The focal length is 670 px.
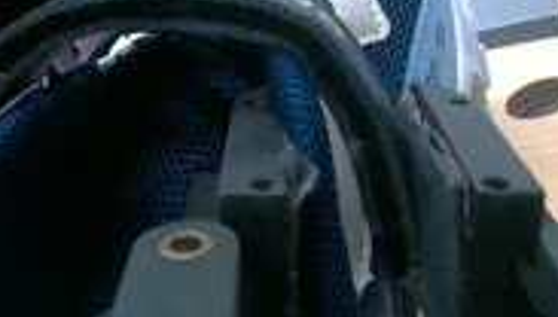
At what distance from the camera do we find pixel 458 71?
0.147 metres

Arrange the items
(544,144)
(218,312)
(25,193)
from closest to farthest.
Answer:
1. (218,312)
2. (25,193)
3. (544,144)

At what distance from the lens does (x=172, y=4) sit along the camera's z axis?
0.092 m

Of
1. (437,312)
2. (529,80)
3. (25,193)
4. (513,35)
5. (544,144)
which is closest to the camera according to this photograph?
(437,312)

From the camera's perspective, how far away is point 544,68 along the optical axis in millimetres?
477

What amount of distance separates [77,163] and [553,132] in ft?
1.180

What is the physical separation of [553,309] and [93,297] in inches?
3.45

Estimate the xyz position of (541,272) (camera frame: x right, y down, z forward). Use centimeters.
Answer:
(2.8, 1.2, 7.1)

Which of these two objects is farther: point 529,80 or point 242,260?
point 529,80

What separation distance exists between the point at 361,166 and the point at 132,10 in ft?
0.129

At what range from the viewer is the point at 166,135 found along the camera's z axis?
125mm

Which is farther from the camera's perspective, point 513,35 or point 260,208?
point 513,35

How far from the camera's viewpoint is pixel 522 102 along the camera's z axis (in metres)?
0.455

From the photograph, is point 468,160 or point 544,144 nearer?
point 468,160

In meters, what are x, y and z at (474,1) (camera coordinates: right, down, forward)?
(0.539, -0.433, 1.785)

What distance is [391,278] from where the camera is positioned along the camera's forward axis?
0.098 m

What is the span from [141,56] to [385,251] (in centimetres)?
5.4

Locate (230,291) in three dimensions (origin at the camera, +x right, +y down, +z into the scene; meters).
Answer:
(-0.005, 0.012, 0.065)

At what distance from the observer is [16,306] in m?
0.112

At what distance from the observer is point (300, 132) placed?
0.090 metres

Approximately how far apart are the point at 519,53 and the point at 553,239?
1.554 feet

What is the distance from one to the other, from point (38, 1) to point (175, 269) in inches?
61.30

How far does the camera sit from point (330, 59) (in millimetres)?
90
